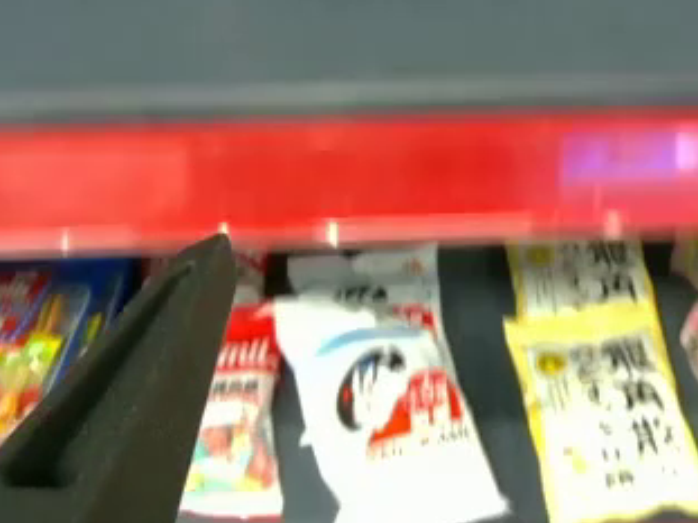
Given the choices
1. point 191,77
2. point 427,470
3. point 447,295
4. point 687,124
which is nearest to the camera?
point 687,124

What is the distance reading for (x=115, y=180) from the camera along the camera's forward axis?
0.729 ft

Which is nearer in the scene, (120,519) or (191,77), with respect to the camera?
(120,519)

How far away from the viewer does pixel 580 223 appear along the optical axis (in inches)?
8.25

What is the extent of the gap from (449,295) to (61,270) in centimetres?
30.4

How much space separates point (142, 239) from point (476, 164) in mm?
101

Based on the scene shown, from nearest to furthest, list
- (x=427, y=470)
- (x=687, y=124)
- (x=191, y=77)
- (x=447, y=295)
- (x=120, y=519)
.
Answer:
(x=120, y=519) → (x=687, y=124) → (x=191, y=77) → (x=427, y=470) → (x=447, y=295)

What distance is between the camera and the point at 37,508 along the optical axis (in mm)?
81

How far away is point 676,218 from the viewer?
0.676ft

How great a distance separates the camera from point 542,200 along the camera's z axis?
0.208m

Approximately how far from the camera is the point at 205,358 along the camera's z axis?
0.119 meters

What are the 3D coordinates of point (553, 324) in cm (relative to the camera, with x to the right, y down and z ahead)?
(15.2, 4.7, 53.9)

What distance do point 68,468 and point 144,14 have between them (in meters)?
0.190

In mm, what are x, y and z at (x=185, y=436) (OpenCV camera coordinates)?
(-23, 25, 109)

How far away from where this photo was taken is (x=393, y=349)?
1.613ft

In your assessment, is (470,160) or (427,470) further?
(427,470)

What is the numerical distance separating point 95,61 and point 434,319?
0.362m

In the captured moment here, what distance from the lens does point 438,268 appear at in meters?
0.605

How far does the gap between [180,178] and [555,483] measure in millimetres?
346

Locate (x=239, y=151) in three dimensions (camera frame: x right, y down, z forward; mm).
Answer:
(-30, -30, 214)

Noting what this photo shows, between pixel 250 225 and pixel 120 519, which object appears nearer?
pixel 120 519

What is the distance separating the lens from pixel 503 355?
54.3 centimetres

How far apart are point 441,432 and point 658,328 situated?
191 millimetres
